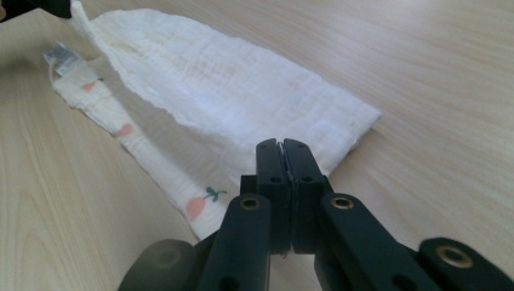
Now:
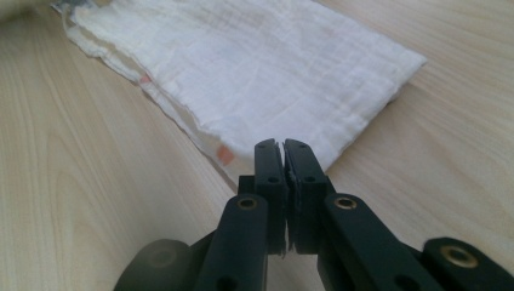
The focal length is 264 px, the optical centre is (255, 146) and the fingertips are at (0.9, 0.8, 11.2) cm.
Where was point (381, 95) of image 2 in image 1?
[340, 146]
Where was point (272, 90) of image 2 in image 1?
[242, 137]
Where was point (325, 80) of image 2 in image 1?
[291, 131]
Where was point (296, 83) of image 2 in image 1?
[264, 132]
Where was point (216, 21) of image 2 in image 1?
[191, 70]
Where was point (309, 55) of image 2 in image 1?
[276, 106]
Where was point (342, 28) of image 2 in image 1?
[307, 82]
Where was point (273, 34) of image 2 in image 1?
[243, 86]
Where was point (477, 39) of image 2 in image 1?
[427, 89]
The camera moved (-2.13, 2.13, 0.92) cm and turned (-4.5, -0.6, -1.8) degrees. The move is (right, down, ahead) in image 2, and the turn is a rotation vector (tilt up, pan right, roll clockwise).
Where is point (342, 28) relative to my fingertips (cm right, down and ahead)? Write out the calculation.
In image 1: (307, 82)
Lens distortion: small
With the camera's turn undone = (307, 82) rotated by (4.5, 0.6, 1.8) degrees = (313, 61)
Shift in y = 61 - 28 = 33 px
Pixels from centre = 61 - 146 = -85 px
Depth = (focal length * move down - pixels from centre * move ahead) / shift = (264 * 2.13 - (-85) * 0.92) / 33 = (562.32 - (-78.2)) / 33 = 640.52 / 33 = 19.4 cm
Right of the camera = (x - centre x) * depth / focal length = (342 - 255) * 19.4 / 264 = 6.4 cm
Down from the camera = (y - centre y) * depth / focal length = (28 - 146) * 19.4 / 264 = -8.7 cm
From the fingertips = (right, down, depth) - fingertips = (6.4, -8.7, 19.4) - (0.9, 0.8, 11.2) = (5.5, -9.5, 8.2) cm
Between the fingers? no
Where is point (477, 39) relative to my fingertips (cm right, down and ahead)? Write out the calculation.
In image 1: (427, 89)
Lens distortion: small
With the camera's turn undone = (427, 89) rotated by (4.5, 0.6, 1.8) degrees = (436, 72)
Shift in x = 436 - 477 = -41 px
Pixels from centre = 436 - 255 = 181 px
Depth = (focal length * move right - pixels from centre * move ahead) / shift = (264 * (-2.13) - 181 * 0.92) / (-41) = (-562.32 - 166.52) / (-41) = -728.84 / (-41) = 17.8 cm
Right of the camera: about 15.1 cm
Down from the camera: about -7.3 cm
From the fingertips = (right, down, depth) - fingertips = (15.1, -7.3, 17.8) - (0.9, 0.8, 11.2) = (14.2, -8.1, 6.6) cm
Between the fingers? no
